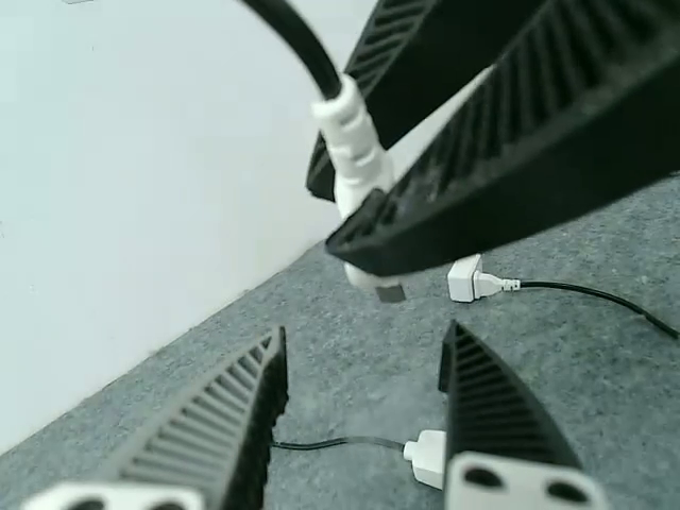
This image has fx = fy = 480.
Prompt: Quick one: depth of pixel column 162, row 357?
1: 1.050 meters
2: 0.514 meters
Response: 2

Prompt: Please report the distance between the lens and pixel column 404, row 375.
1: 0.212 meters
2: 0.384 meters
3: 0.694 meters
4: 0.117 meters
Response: 2

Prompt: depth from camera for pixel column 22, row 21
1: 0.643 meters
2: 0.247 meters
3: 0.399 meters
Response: 3

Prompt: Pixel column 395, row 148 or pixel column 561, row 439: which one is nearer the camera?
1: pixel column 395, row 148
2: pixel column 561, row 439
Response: 2

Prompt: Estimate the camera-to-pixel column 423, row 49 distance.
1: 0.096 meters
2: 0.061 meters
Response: 1

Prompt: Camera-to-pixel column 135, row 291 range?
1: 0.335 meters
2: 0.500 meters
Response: 2

